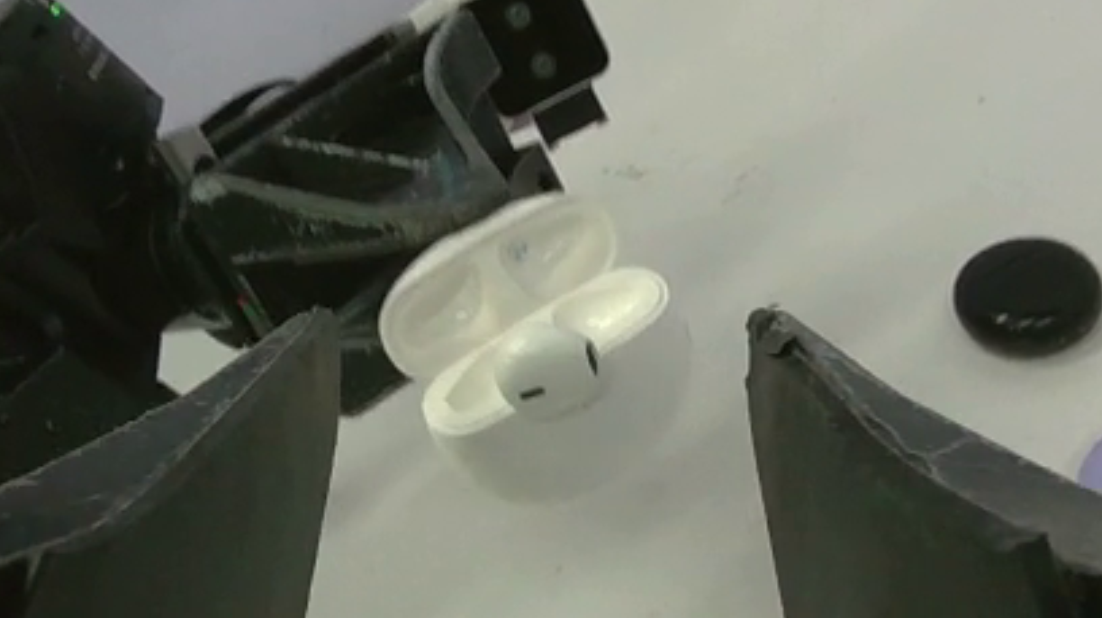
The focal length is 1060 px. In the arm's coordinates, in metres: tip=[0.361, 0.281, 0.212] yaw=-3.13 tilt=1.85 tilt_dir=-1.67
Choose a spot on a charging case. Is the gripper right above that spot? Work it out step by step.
Charging case: pixel (536, 263)
Spot straight below the gripper: below the picture
Offset right in the picture ≈ -0.007 m
Offset up in the picture ≈ 0.034 m
Picture right, in the arm's axes = (cos(yaw), sin(yaw)) = (cos(-3.13), sin(-3.13)) = (-1.000, -0.012)
Picture up, in the arm's axes = (-sin(yaw), cos(yaw)) = (0.012, -1.000)
Move = offset right × picture right + offset up × picture up = -0.007 × (-1.000, -0.012) + 0.034 × (0.012, -1.000) = (0.007, -0.034) m
New position = tip + move = (0.361, 0.281) + (0.007, -0.034) = (0.368, 0.247) m
Length of the move = √(0.007² + (-0.034)²) = 0.035 m
Lined up (within 0.02 m)? 0.035 ≥ 0.02, so no
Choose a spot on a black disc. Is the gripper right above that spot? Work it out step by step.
Black disc: pixel (1027, 295)
Spot straight below the gripper: below the picture
Offset right in the picture ≈ 0.107 m
Offset up in the picture ≈ 0.167 m
Picture right, in the arm's axes = (cos(yaw), sin(yaw)) = (cos(-3.13), sin(-3.13)) = (-1.000, -0.012)
Picture up, in the arm's axes = (-sin(yaw), cos(yaw)) = (0.012, -1.000)
Move = offset right × picture right + offset up × picture up = 0.107 × (-1.000, -0.012) + 0.167 × (0.012, -1.000) = (-0.105, -0.168) m
New position = tip + move = (0.361, 0.281) + (-0.105, -0.168) = (0.256, 0.113) m
Length of the move = √((-0.105)² + (-0.168)²) = 0.198 m
Lined up (within 0.02 m)? 0.198 ≥ 0.02, so no
